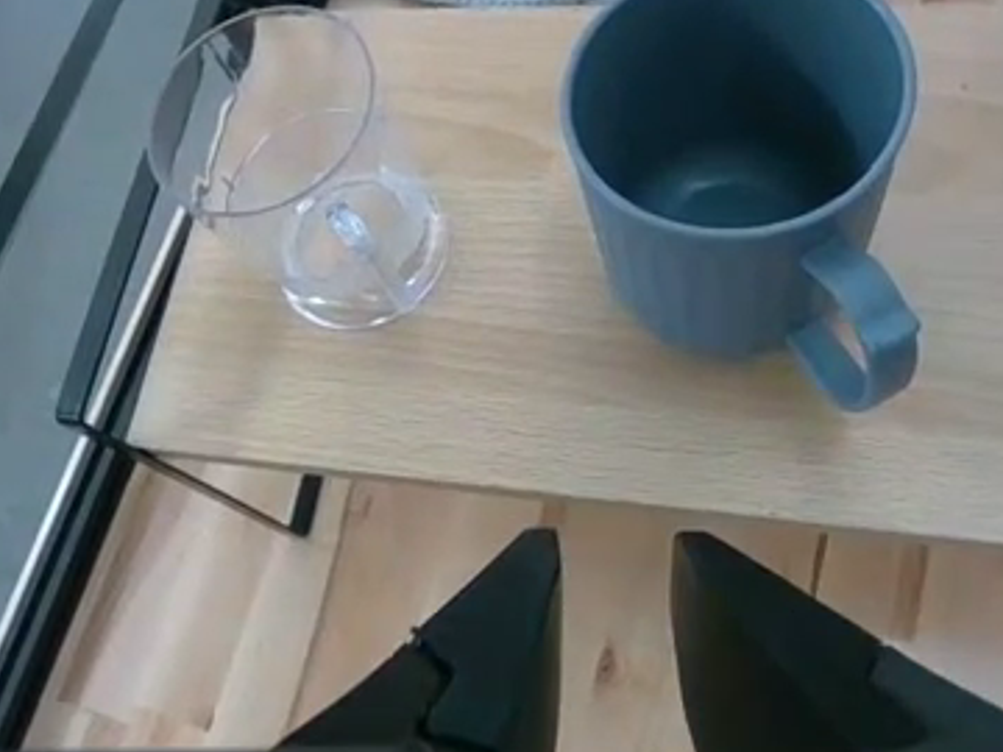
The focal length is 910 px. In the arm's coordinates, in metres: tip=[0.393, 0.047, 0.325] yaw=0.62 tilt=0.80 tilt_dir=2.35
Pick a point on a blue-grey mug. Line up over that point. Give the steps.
Blue-grey mug: at (734, 151)
Where the gripper would land: (671, 723)
Error right in the image ≈ 0.033 m
Error up in the image ≈ 0.175 m
Image right, in the arm's axes = (cos(yaw), sin(yaw)) = (cos(0.62), sin(0.62)) = (0.814, 0.581)
Image up, in the arm's axes = (-sin(yaw), cos(yaw)) = (-0.581, 0.814)
Move = error right × image right + error up × image up = 0.033 × (0.814, 0.581) + 0.175 × (-0.581, 0.814) = (-0.075, 0.162) m
New position = tip + move = (0.393, 0.047) + (-0.075, 0.162) = (0.318, 0.209) m
Length of the move = √((-0.075)² + 0.162²) = 0.179 m
Lined up to begin with (within 0.02 m)? 0.179 ≥ 0.02, so no
